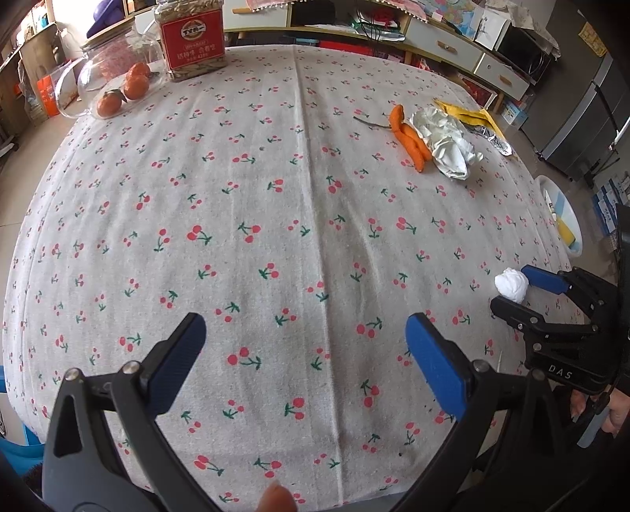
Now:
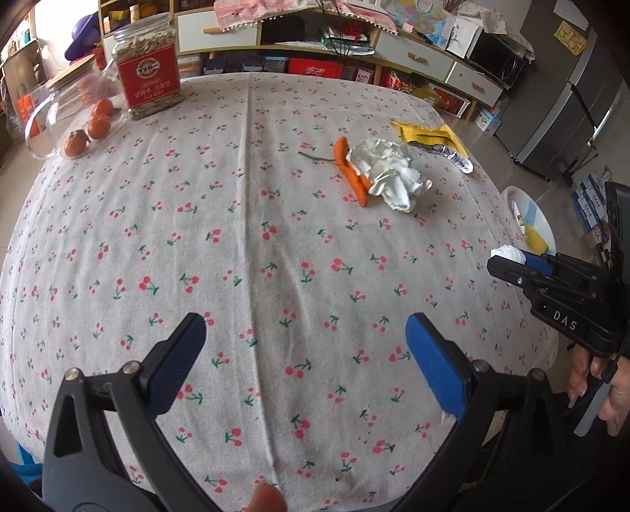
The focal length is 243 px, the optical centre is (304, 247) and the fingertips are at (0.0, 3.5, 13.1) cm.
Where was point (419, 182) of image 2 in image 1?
[472, 152]
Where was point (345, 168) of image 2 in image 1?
[401, 135]
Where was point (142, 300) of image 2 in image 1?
[191, 251]
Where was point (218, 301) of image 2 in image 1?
[284, 251]
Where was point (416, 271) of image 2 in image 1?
[471, 238]
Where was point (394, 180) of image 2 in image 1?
[451, 147]
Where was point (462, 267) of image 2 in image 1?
[508, 241]
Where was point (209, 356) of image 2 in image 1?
[272, 313]
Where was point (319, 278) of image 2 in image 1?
[386, 234]
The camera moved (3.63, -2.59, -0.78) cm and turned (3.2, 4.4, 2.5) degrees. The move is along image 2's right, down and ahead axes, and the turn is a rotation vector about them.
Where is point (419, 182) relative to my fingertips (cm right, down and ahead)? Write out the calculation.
Match in image 1: (472, 152)
Lens distortion: too large to triangulate
Depth by eye ≈ 20.9 cm
Right of the camera ≈ 11.0 cm
Down from the camera ≈ -6.3 cm
Offset = (right, down, depth) − fingertips = (11.0, -6.3, 20.9) − (0.0, 3.5, 13.1) = (11.0, -9.8, 7.8) cm
Between the fingers? no
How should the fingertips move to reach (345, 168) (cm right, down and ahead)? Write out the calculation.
Match in image 1: (401, 135)
Lens distortion: too large to triangulate
Depth by eye ≈ 23.7 cm
Right of the camera ≈ 4.2 cm
Down from the camera ≈ -8.1 cm
Offset = (right, down, depth) − fingertips = (4.2, -8.1, 23.7) − (0.0, 3.5, 13.1) = (4.2, -11.6, 10.6) cm
Between the fingers? no
